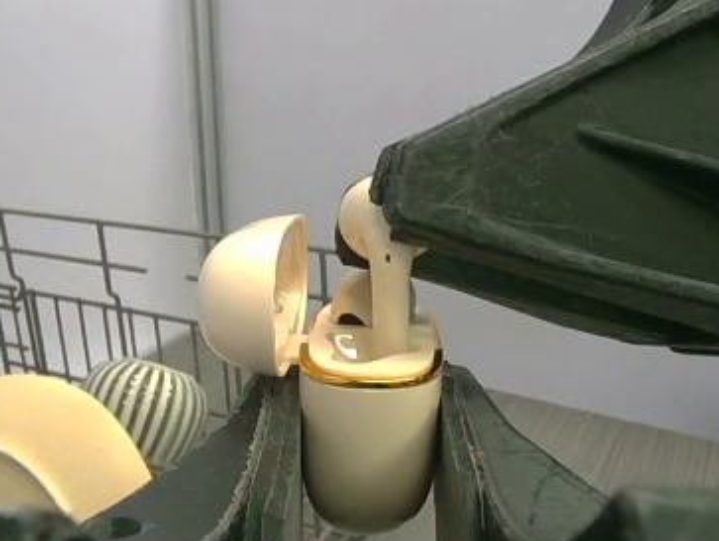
Prompt: Find the cream charging case and give the pixel.
Response: [369, 436]

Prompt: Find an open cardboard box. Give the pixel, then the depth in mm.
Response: No open cardboard box in this image.

Prompt: Point to an earbud, then give the depth in mm.
Response: [365, 232], 122 millimetres

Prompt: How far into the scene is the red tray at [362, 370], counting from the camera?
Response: Not in frame.

